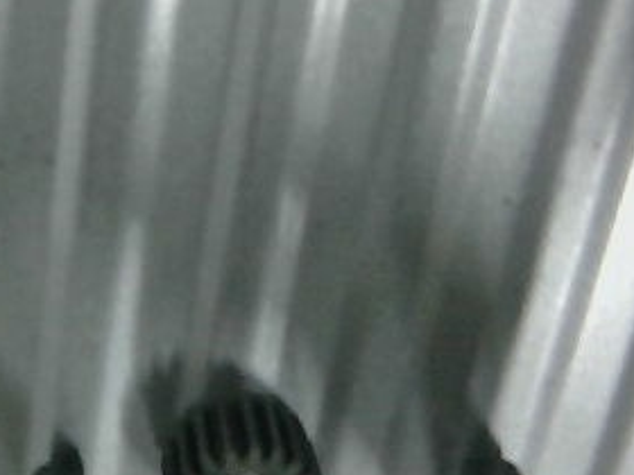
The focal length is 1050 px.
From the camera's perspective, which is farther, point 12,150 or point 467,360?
point 467,360

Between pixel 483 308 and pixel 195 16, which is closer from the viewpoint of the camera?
pixel 195 16

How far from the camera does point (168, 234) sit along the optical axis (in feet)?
0.46

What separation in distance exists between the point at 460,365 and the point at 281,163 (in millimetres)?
40

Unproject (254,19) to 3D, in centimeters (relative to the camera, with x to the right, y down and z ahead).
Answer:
(-0.7, -2.7, 12.7)

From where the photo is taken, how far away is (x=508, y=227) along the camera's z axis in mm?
143

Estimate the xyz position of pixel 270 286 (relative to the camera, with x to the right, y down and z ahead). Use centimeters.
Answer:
(-0.6, 0.7, 14.4)

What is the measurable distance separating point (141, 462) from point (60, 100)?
0.186ft

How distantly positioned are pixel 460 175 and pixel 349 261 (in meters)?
0.02

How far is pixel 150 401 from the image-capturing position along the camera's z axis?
0.15 meters

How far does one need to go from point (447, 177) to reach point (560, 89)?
18 millimetres

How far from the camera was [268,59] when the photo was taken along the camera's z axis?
0.424 ft

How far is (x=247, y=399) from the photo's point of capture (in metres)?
0.15

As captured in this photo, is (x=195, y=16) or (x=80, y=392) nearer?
(x=195, y=16)

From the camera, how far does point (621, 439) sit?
16.0 centimetres

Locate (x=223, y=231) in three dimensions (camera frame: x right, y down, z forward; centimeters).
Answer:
(-1.2, -0.1, 13.9)

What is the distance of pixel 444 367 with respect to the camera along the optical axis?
15.2cm

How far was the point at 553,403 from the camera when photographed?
0.16 m

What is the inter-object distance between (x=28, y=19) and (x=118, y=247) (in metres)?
0.03

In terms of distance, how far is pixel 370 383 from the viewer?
152 millimetres
